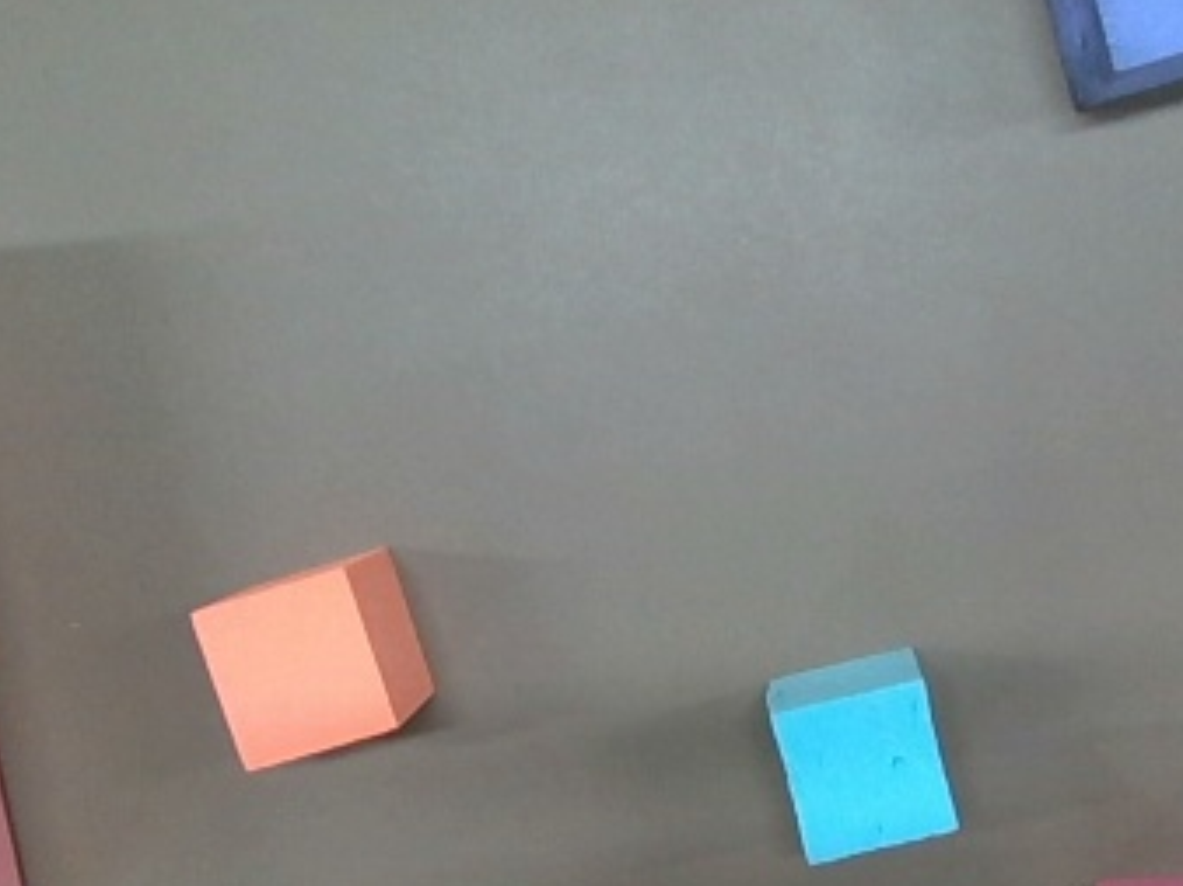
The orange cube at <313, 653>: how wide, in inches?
3.0
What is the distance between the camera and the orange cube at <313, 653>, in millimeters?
488
